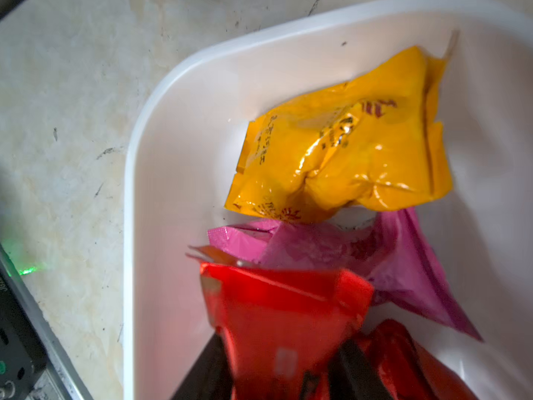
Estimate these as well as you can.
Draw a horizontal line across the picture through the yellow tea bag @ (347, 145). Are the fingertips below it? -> yes
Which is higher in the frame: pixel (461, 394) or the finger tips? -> the finger tips
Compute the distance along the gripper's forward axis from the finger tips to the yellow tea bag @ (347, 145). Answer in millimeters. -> approximately 29 mm
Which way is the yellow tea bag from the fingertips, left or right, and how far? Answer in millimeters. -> 30 mm right
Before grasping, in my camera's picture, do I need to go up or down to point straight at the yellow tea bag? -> up
